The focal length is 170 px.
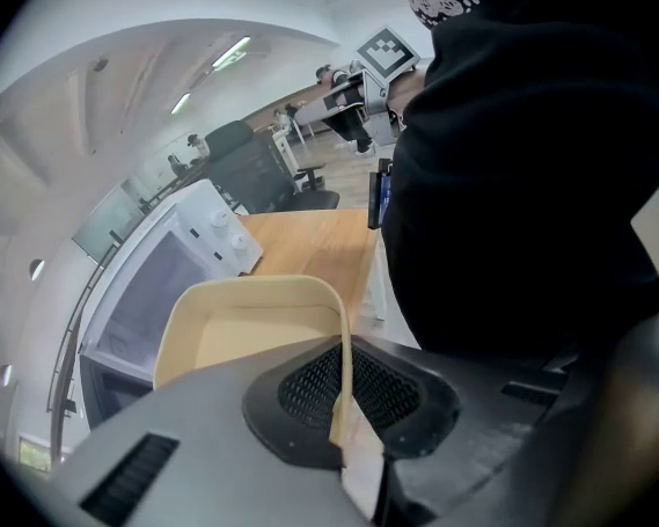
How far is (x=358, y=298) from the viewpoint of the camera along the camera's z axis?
0.328m

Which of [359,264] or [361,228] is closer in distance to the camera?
[359,264]

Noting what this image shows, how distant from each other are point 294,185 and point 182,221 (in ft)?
4.084

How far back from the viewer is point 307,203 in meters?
1.230

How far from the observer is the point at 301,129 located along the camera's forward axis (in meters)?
4.184

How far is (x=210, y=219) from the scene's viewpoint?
33.1 cm

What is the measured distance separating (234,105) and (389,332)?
5.777 m

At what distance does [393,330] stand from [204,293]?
99.5 centimetres

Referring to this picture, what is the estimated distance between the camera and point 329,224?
0.489m

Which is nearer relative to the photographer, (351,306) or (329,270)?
(351,306)

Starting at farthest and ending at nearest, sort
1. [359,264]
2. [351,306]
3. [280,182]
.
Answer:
[280,182] > [359,264] > [351,306]

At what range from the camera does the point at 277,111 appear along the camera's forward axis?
11.765 feet

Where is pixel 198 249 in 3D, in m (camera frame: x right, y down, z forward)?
(-0.295, -0.027, 0.346)

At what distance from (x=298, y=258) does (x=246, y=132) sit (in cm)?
112.2

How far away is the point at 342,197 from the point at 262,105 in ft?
13.404

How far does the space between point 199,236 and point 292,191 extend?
1194mm

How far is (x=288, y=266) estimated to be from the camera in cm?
44.1

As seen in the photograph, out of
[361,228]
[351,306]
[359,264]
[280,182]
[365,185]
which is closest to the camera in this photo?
[351,306]

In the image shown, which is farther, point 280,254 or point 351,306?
point 280,254

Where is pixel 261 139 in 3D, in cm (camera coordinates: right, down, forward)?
(-50.9, -88.1, 104.7)

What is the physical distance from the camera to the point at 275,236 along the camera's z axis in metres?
0.540

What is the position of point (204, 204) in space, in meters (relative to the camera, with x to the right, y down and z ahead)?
(-0.262, -0.118, 0.312)

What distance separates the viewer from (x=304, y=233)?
0.501 metres
